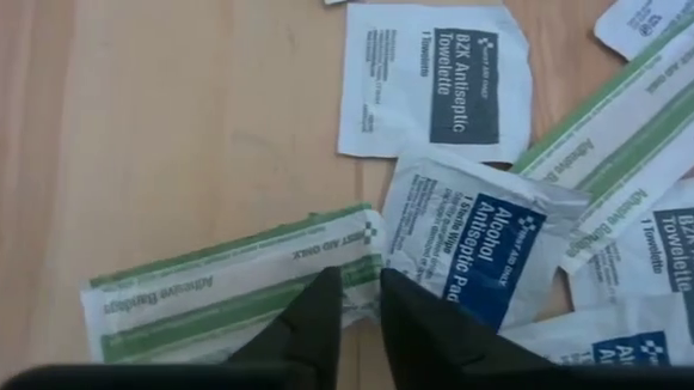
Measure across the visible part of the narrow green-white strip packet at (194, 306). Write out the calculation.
Real span ≈ 7.7 cm
Edge pixels: (88, 336), (381, 256)
Span in pixels = sqrt((381 - 88)^2 + (336 - 256)^2) = 304 px
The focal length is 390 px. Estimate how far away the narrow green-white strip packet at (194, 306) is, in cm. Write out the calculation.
Depth = focal length * real span / span in pixels = 390 * 7.7 / 304 = 9.9 cm
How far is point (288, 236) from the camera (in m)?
0.099
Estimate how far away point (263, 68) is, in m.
0.111
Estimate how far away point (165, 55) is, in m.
0.112
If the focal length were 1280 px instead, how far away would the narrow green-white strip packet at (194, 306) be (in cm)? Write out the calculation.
Depth = focal length * real span / span in pixels = 1280 * 7.7 / 304 = 32.4 cm
